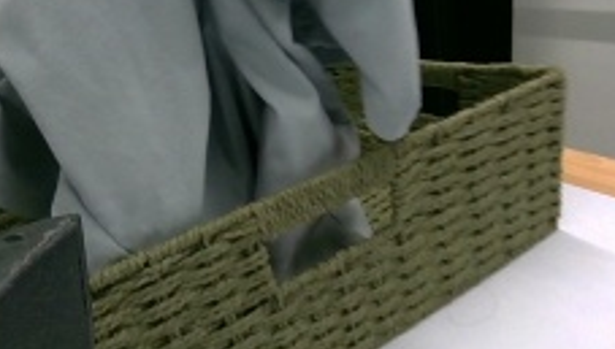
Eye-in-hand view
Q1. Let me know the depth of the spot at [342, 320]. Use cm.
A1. Around 31.7 cm.

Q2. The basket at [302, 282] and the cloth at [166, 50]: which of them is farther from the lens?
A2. The basket.

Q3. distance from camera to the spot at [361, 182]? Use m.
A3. Around 0.300 m.

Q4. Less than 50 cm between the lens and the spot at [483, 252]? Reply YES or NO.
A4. YES.

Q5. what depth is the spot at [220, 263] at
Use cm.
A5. Around 26.5 cm.

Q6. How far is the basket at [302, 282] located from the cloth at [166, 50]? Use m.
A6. Around 0.128 m.

